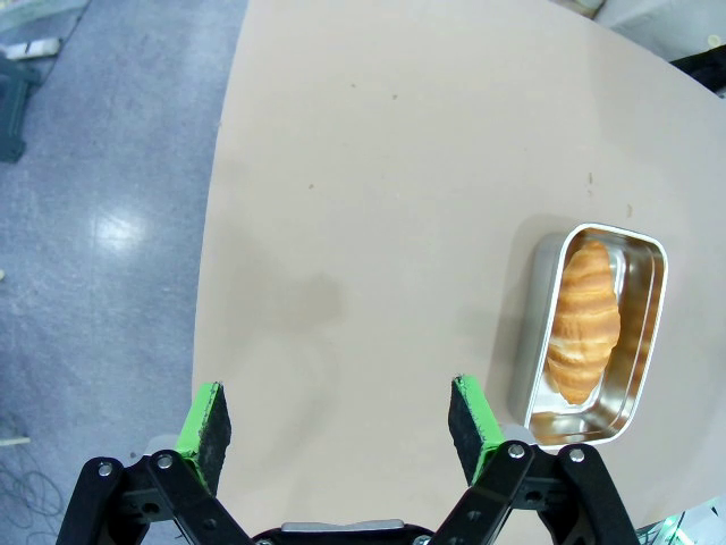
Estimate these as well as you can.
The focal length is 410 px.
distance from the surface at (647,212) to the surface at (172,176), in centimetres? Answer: 111.2 cm
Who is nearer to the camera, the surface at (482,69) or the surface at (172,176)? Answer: the surface at (482,69)
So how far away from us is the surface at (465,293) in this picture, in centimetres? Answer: 32.7 cm
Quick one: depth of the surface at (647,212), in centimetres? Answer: 34.0 cm
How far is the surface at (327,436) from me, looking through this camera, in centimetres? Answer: 33.0 cm
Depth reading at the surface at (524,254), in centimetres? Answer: 32.9 cm
